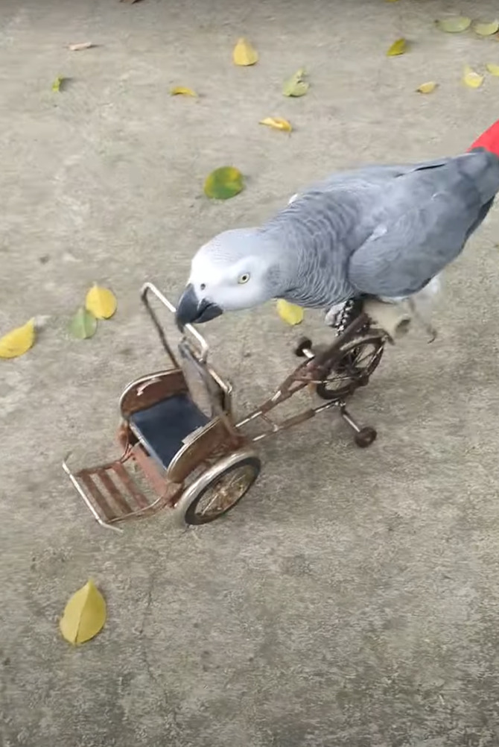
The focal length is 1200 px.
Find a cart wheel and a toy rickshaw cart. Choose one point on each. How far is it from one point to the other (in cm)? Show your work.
Cart wheel: at (218, 488), depth ~ 73.8 cm
Toy rickshaw cart: at (208, 429), depth ~ 70.2 cm
Gap in the image plane ~ 3.9 cm
Depth gap = 73.8 - 70.2 = 3.6 cm
Total distance = sqrt(gap in the image plane**2 + depth gap**2) = sqrt(3.9**2 + 3.6**2) = 5.3 cm
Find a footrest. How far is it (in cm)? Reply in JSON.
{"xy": [119, 490], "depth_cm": 76.5}
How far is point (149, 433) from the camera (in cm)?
73.1
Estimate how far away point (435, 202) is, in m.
0.695
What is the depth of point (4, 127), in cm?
100.0
